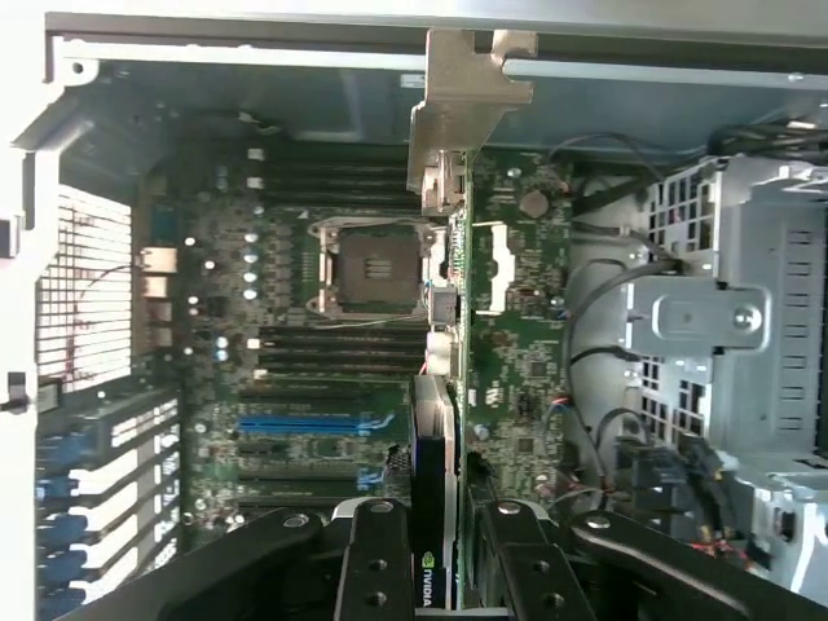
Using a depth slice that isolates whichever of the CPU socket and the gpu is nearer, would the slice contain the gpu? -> yes
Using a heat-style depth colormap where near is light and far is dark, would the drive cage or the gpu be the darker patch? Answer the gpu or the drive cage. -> the drive cage
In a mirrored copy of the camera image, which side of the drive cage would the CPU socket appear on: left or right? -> right
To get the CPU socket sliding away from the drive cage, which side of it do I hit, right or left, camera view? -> right
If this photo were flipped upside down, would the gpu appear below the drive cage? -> no
